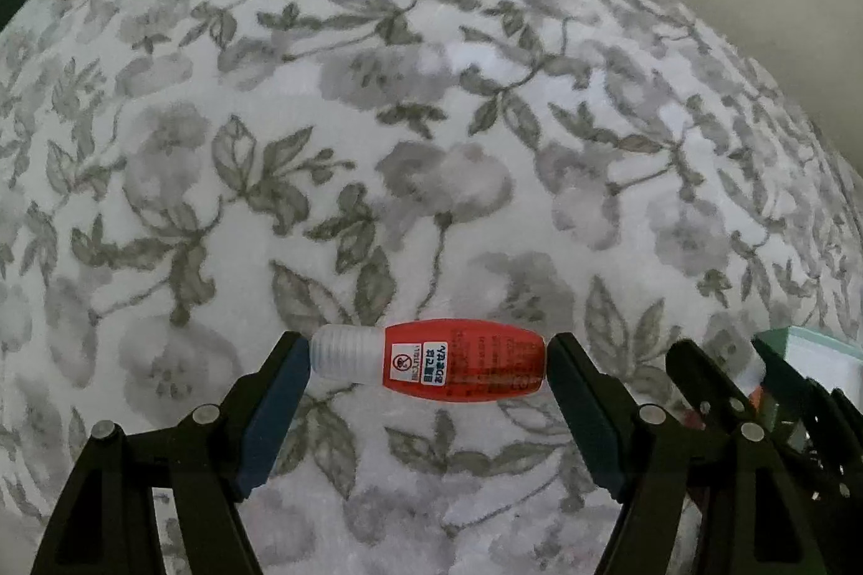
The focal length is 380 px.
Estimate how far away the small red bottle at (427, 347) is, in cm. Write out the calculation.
Physical size ~ 2.5 cm
Endpoints: (427, 319), (427, 400)
Apparent size = 400 - 319 = 81 px
Distance = focal length * physical size / apparent size = 380 * 2.5 / 81 = 11.7 cm
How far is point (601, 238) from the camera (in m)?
0.186
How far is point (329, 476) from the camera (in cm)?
13.8
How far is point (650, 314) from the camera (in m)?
0.176
